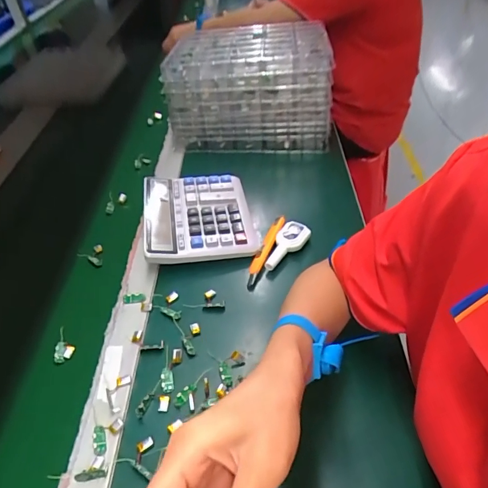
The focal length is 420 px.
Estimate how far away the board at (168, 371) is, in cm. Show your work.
Edge pixels: (174, 348), (166, 393)
Actual size ≈ 5.1 cm
Apparent size = √((174 − 166)² + (393 − 348)²) = 46 px
Depth = focal length × actual size ÷ apparent size = 420 × 5.1 ÷ 46 = 46.6 cm
